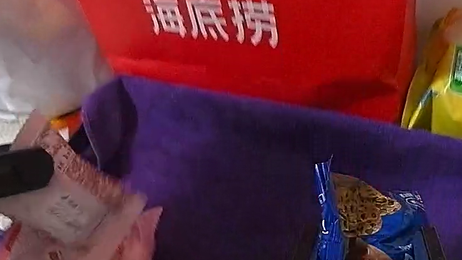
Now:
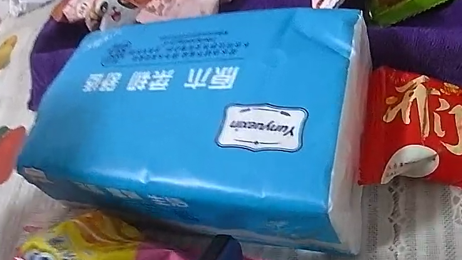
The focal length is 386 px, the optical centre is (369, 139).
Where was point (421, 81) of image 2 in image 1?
out of view
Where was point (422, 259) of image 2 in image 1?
out of view
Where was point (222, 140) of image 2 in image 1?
out of view
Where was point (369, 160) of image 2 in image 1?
out of view
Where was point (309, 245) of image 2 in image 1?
out of view
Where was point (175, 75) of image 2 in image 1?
out of view
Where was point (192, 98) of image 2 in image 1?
out of view
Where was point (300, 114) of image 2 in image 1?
out of view
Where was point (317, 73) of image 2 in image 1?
out of view
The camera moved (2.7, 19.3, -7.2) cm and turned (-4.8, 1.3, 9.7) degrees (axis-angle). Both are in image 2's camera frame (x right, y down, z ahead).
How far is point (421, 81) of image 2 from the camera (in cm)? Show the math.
Match in image 1: out of view, so can't triangulate
Estimated depth ≈ 15.4 cm
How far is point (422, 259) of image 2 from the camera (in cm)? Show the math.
Match in image 1: out of view, so can't triangulate
Estimated depth ≈ 14.6 cm
